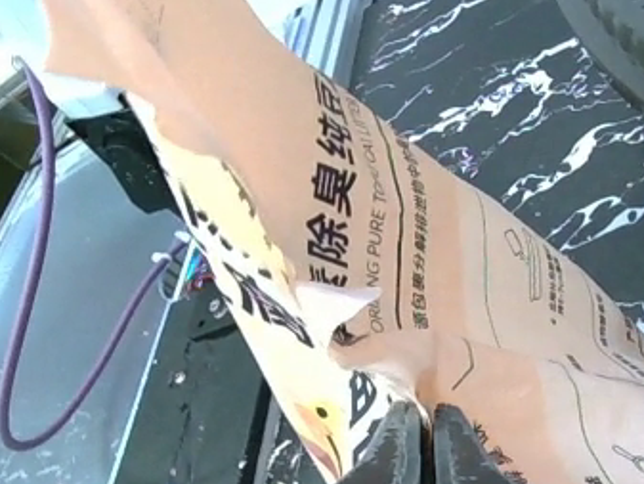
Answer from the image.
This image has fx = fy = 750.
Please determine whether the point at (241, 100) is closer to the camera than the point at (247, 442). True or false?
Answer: true
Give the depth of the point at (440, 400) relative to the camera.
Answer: 0.146 m
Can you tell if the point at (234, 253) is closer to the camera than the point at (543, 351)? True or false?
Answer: true
